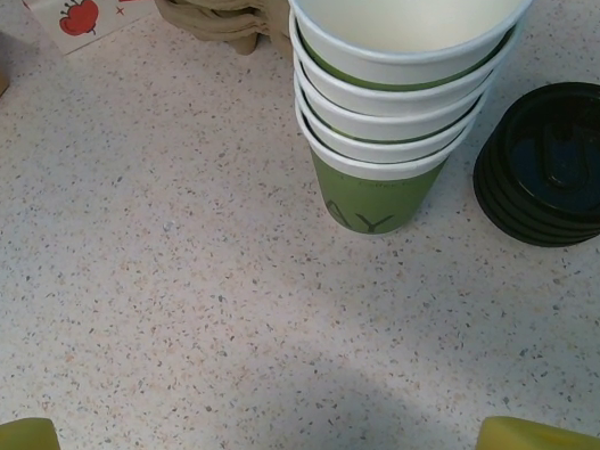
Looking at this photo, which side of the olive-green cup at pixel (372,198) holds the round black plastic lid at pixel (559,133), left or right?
Right.

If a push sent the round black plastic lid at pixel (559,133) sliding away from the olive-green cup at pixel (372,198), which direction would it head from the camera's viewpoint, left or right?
Right.

